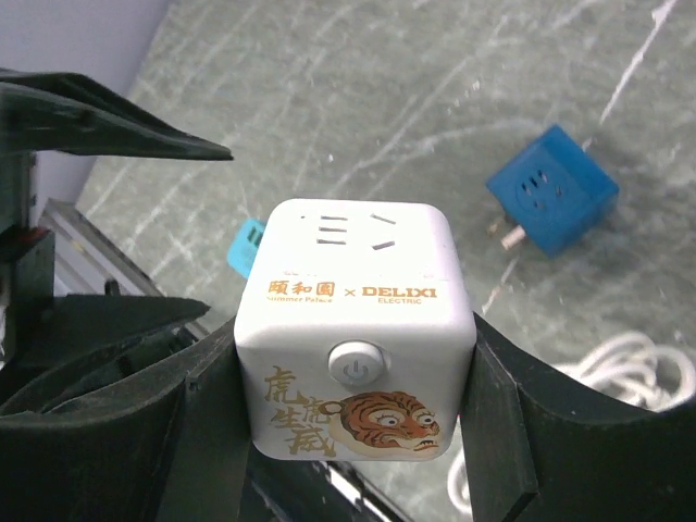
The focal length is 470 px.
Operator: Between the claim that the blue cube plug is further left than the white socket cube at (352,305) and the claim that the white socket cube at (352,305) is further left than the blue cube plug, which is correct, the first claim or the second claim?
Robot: the second claim
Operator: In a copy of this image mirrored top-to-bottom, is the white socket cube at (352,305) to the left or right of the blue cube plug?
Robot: left
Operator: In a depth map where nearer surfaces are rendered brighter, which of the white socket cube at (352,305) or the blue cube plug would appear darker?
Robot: the blue cube plug
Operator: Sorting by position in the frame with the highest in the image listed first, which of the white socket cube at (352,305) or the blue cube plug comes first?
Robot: the blue cube plug
